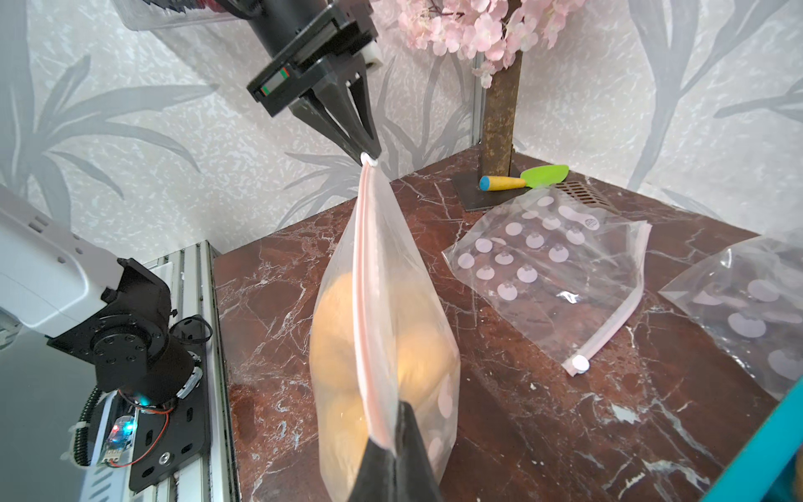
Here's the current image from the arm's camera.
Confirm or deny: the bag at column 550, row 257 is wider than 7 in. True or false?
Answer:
true
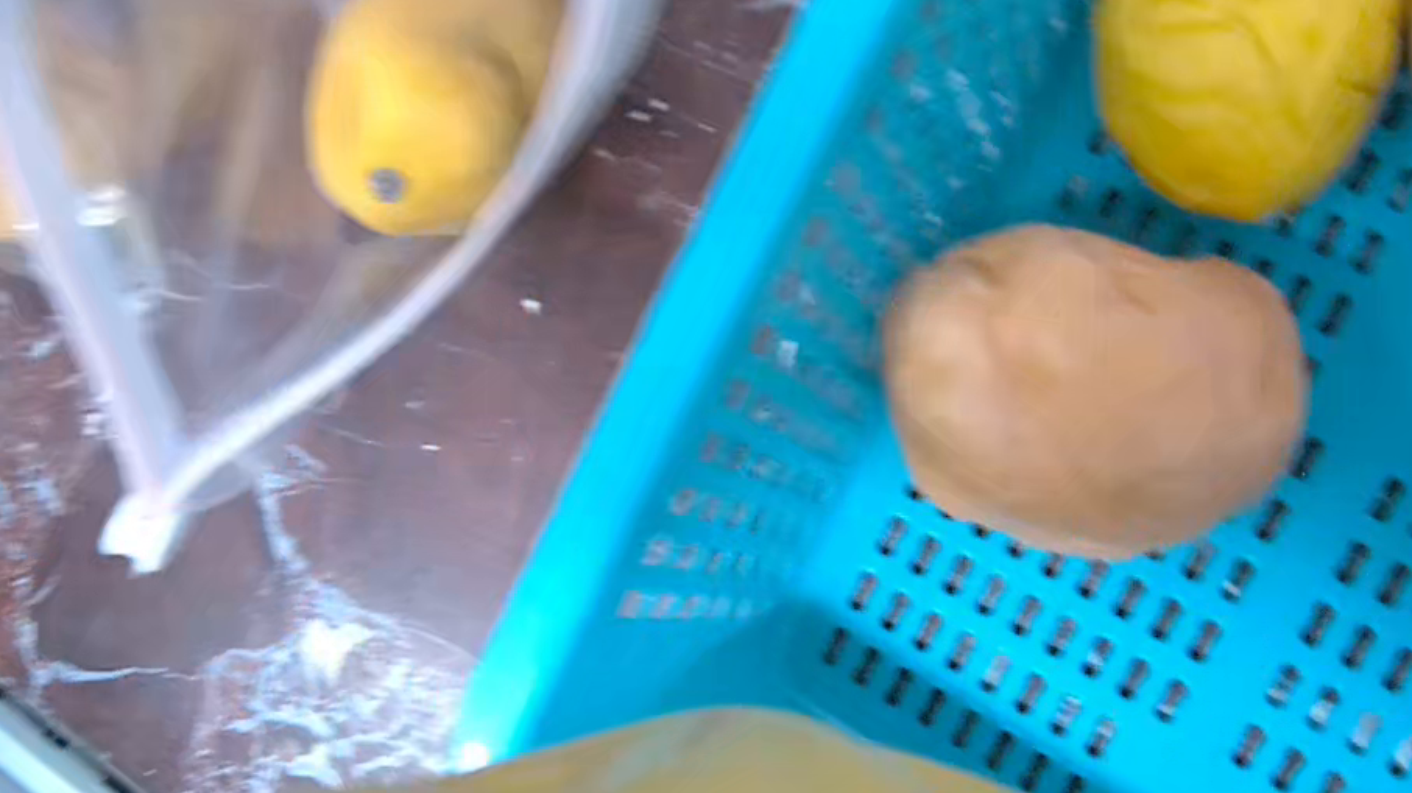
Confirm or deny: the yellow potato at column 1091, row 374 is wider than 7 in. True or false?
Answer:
false
